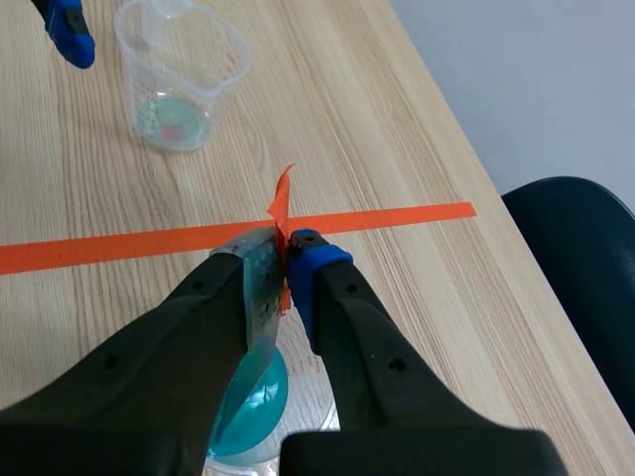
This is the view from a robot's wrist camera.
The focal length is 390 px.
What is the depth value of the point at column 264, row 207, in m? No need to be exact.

0.34 m

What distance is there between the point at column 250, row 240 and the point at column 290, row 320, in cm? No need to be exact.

19 cm

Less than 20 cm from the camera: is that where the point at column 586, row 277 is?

No

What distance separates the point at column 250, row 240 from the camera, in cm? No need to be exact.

12 cm

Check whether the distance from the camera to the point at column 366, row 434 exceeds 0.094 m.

No

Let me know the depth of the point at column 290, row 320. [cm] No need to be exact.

30 cm

